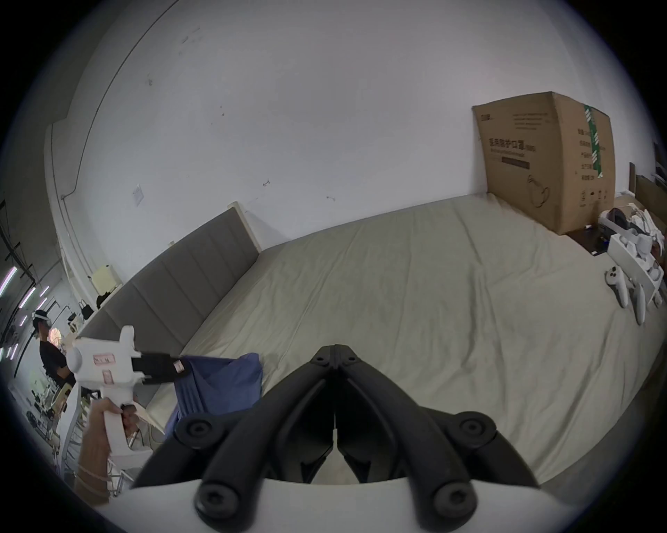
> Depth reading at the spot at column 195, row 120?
841 mm
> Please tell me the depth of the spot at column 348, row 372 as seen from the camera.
79 mm
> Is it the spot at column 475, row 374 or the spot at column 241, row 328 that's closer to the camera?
the spot at column 475, row 374
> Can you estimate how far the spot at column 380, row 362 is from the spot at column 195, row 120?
1592 mm
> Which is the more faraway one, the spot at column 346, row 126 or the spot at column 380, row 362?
the spot at column 346, row 126
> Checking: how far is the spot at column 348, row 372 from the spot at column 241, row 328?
631 mm
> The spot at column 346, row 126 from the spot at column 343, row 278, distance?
768 mm
